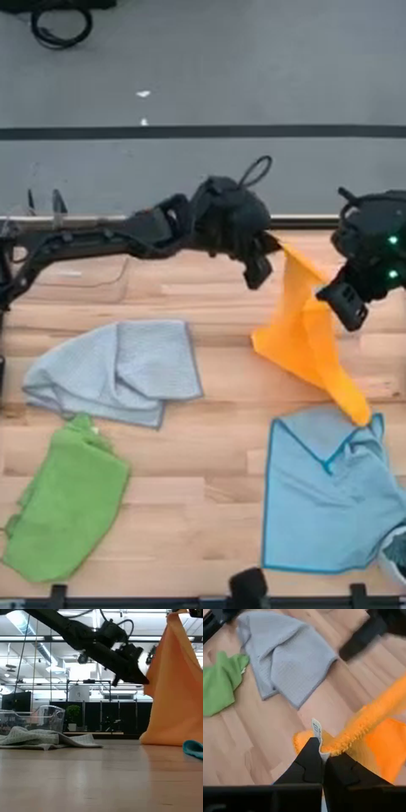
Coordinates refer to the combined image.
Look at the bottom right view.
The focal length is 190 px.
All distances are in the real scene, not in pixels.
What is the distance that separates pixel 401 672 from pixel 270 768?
0.371m

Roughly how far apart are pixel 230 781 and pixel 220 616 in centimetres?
50.6

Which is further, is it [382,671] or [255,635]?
[255,635]

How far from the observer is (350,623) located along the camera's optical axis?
471mm

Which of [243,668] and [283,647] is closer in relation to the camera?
[283,647]

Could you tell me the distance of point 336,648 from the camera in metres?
0.468

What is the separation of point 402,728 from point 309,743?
0.331 m

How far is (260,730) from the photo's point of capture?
0.492 metres

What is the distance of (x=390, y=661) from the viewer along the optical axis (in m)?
0.417

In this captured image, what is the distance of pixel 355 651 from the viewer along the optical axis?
187 mm

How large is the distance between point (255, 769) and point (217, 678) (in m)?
0.283

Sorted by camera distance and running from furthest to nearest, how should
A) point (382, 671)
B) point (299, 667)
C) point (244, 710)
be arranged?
point (244, 710), point (299, 667), point (382, 671)

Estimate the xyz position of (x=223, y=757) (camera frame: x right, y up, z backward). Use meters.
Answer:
(-0.221, -0.128, -0.513)

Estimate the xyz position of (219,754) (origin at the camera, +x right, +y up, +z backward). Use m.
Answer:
(-0.236, -0.123, -0.520)

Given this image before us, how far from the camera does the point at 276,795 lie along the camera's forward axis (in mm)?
34

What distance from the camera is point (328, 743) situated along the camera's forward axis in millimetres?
95

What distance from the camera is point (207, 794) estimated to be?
34mm
